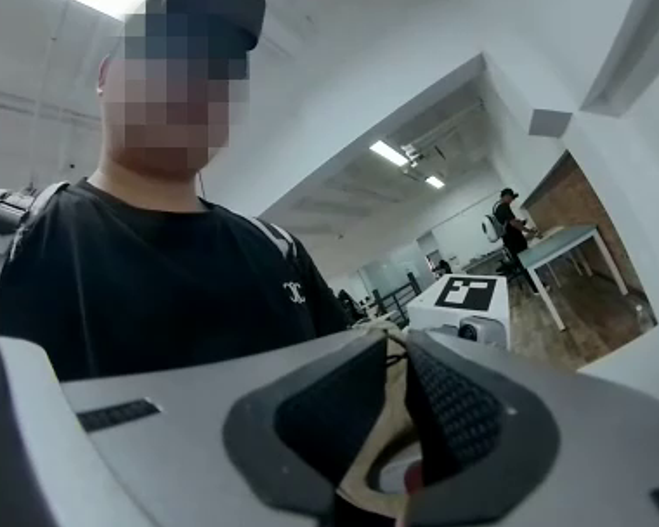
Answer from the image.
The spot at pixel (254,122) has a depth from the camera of 234.6 cm.
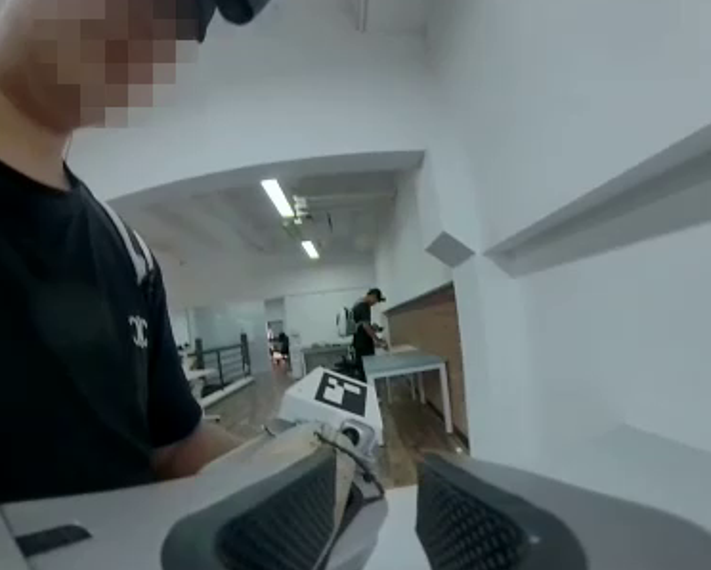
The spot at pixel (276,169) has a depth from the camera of 171.6 cm.
